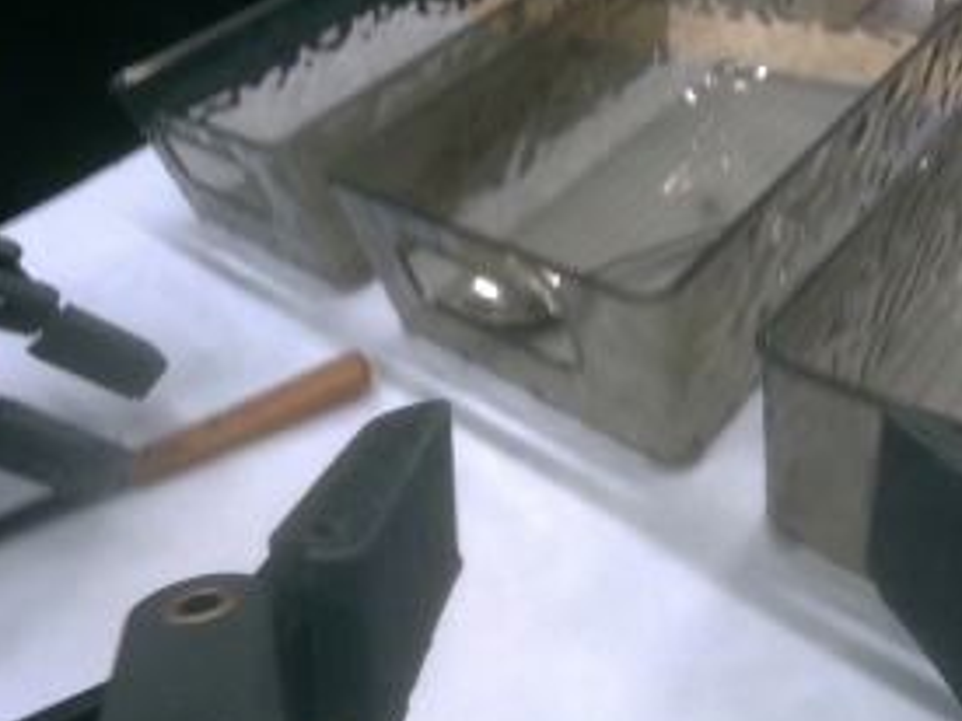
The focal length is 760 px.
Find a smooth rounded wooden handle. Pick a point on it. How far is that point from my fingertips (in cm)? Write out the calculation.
Where the fingertips would meet: pixel (653, 447), depth: about 11.2 cm
Smooth rounded wooden handle: pixel (330, 383), depth: about 29.4 cm
Forward = object depth - fingertip depth = 29.4 - 11.2 = 18.2 cm
Right of the fingertips: about -11.0 cm
Down from the fingertips: about -1.4 cm
Total distance = sqrt(forward^2 + right^2 + down^2) = sqrt(18.2^2 + (-11.0)^2 + (-1.4)^2) = 21.3 cm
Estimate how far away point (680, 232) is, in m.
0.34
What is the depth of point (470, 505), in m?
0.26
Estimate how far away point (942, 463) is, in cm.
8.5
